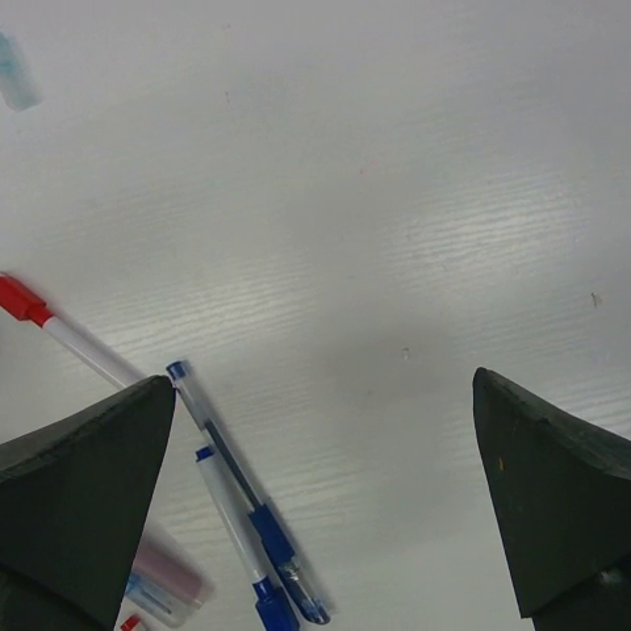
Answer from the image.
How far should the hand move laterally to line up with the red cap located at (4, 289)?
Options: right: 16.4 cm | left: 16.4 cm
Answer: left: 16.4 cm
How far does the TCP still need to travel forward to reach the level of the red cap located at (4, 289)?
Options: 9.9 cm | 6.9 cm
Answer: 9.9 cm
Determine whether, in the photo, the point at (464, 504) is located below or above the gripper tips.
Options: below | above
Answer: below
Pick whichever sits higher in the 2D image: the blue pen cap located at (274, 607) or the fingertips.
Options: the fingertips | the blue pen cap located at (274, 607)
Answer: the fingertips
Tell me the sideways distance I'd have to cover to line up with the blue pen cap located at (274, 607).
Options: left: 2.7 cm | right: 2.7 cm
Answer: left: 2.7 cm
